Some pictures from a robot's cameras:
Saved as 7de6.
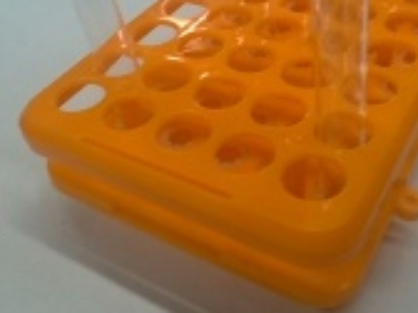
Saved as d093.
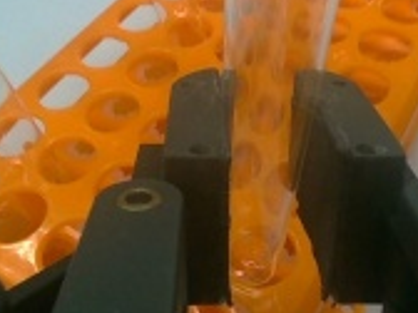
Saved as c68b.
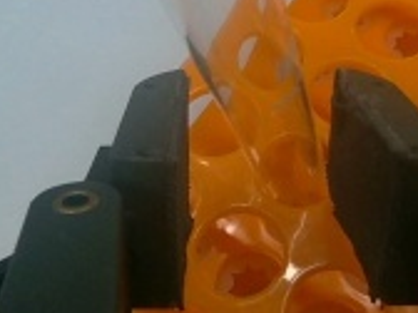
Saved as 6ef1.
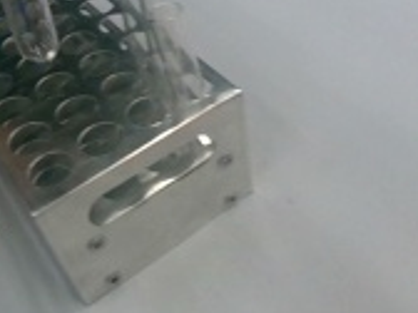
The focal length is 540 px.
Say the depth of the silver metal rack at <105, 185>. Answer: about 21.9 cm
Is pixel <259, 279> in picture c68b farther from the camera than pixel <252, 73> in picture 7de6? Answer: no
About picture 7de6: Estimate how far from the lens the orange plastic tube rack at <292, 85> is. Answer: about 18.4 cm
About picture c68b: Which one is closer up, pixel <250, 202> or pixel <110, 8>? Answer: pixel <250, 202>
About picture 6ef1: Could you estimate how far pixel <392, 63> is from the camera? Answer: about 34.2 cm
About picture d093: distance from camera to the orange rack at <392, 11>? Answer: about 19.9 cm
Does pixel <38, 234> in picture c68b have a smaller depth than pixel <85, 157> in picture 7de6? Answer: yes
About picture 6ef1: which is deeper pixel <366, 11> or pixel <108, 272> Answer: pixel <366, 11>
